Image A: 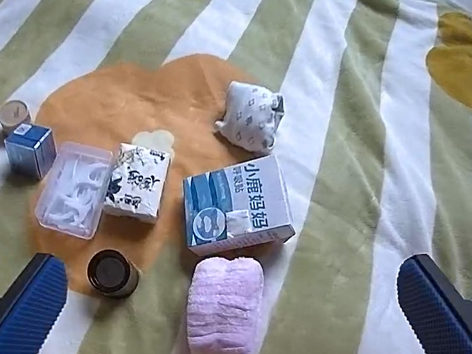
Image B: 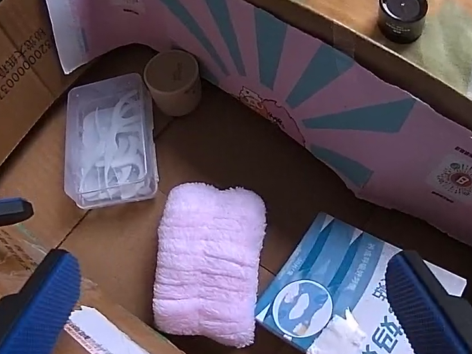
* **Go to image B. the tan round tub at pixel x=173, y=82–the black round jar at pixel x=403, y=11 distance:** 151 mm
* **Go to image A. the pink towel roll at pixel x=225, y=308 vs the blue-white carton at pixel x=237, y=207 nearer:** the pink towel roll
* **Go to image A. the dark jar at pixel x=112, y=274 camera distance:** 280 mm
